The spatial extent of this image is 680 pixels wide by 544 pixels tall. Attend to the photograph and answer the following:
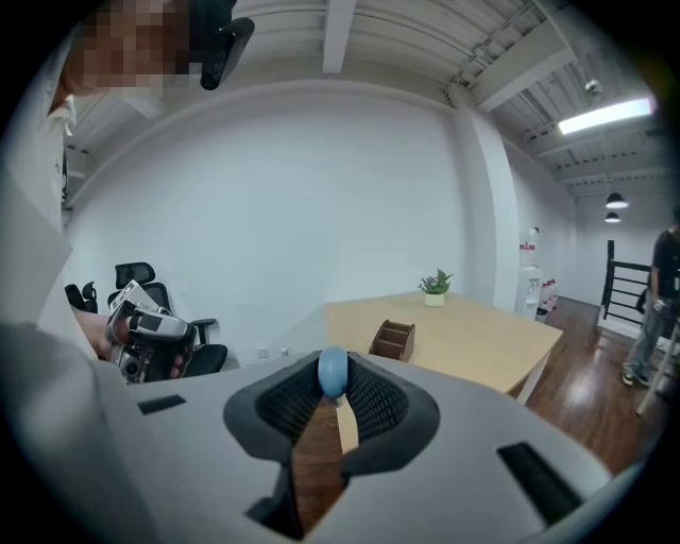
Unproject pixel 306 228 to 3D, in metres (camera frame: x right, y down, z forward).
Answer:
(-0.209, -0.294, 1.059)

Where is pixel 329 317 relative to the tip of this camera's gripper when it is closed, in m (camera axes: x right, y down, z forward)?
(-0.036, 0.208, 0.806)

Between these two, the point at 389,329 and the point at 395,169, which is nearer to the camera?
the point at 389,329

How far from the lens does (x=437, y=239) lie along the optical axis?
1.230 m

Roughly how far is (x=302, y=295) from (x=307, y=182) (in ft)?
2.614

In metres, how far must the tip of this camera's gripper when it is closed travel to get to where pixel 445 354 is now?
0.576

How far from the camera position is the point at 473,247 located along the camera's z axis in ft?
4.142

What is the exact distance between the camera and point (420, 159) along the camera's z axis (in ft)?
3.663

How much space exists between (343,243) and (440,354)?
0.866 m

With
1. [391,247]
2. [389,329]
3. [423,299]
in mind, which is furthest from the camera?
[391,247]

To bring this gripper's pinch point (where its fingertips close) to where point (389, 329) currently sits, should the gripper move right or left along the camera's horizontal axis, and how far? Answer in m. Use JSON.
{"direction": "right", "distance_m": 0.179}

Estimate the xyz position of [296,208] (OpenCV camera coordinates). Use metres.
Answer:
(-0.273, -0.431, 1.031)

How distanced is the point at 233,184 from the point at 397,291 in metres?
1.468

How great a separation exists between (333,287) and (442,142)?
1690 millimetres

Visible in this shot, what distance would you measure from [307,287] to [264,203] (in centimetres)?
65.4

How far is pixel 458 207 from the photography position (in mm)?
1225

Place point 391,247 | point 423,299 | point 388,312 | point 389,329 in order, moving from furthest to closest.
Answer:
point 391,247
point 423,299
point 388,312
point 389,329

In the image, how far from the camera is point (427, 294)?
904 mm

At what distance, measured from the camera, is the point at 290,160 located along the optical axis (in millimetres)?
977

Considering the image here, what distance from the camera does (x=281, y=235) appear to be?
1.037 metres

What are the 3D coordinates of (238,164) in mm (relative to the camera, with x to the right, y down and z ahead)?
(-706, -774, 916)

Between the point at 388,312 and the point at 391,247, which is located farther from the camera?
the point at 391,247

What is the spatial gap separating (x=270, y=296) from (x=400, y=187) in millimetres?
1274

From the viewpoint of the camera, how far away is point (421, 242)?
47.66 inches

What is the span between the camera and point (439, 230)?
1.223 metres

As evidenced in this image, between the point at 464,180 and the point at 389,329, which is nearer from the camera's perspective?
the point at 389,329

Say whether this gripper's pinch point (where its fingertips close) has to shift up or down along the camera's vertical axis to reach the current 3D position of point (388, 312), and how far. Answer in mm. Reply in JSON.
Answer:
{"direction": "down", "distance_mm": 184}
